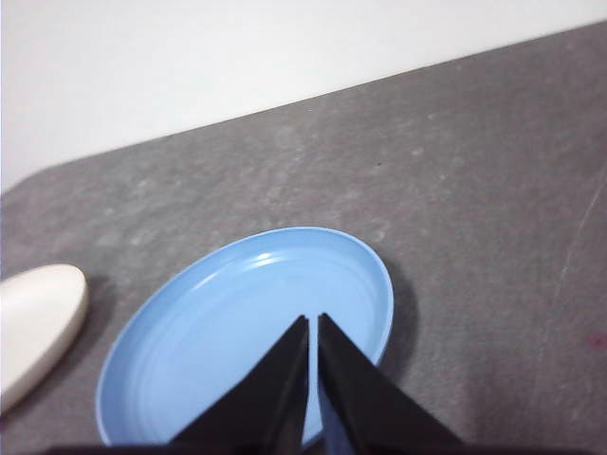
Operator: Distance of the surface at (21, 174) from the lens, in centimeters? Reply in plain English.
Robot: Relative to the camera, the surface at (21, 174) sits at a depth of 91.6 cm.
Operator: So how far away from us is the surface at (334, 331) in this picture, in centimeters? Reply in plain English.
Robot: Relative to the camera, the surface at (334, 331) sits at a depth of 10.8 cm.
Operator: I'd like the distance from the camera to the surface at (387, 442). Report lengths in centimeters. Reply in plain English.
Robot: The distance between the lens and the surface at (387, 442) is 6.6 cm.
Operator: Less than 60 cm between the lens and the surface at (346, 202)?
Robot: yes
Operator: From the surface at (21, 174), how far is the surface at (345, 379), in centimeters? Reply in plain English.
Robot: From the surface at (21, 174) to the surface at (345, 379) it is 104.9 cm.
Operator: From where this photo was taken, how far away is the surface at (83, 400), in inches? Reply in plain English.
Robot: The distance between the lens and the surface at (83, 400) is 12.1 in.
